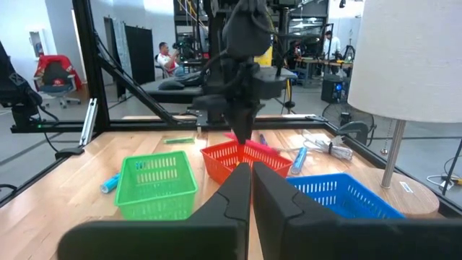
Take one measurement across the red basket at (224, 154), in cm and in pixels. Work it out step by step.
True size ~ 14.7 cm
Opposite edges: (205, 165), (280, 156)
Apparent size = sqrt((280 - 205)**2 + (165 - 156)**2) = 76 px
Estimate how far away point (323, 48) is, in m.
4.924
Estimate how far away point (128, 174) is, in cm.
40.9
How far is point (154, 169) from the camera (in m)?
0.451
